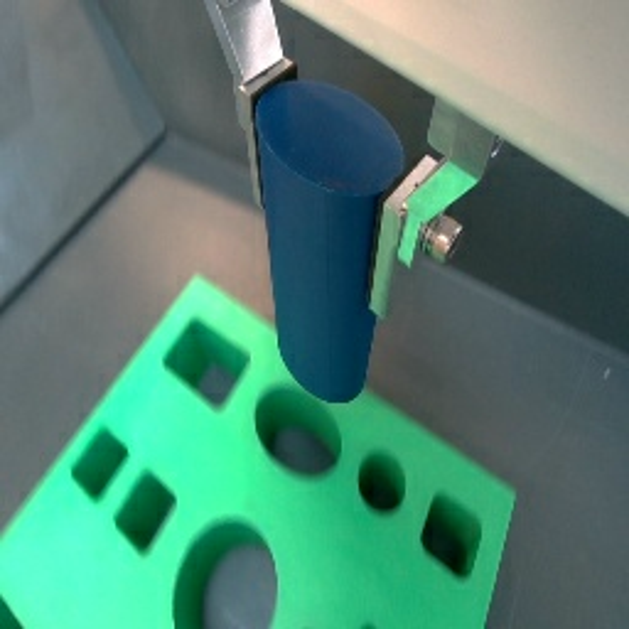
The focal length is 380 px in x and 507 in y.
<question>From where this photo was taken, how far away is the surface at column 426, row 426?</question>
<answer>27.5 centimetres</answer>
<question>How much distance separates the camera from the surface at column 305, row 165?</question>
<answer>11.5 centimetres</answer>
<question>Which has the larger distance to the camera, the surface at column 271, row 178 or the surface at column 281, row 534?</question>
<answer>the surface at column 281, row 534</answer>
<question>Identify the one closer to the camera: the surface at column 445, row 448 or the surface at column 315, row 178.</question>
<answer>the surface at column 315, row 178</answer>
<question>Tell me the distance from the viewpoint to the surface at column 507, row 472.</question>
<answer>25.7 centimetres</answer>
